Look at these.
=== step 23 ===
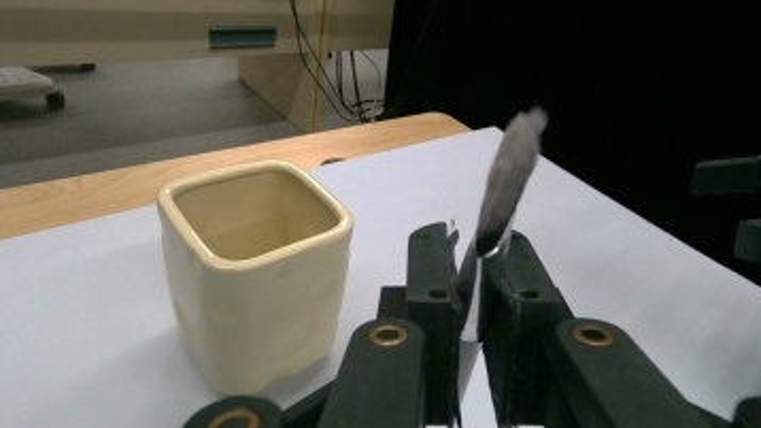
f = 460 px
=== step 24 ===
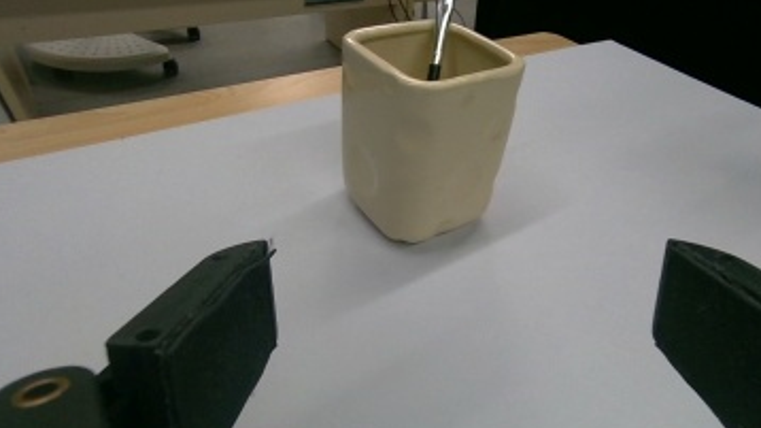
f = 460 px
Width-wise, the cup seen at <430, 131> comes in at 96 millimetres.
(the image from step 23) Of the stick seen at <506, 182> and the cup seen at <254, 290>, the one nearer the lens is the stick.
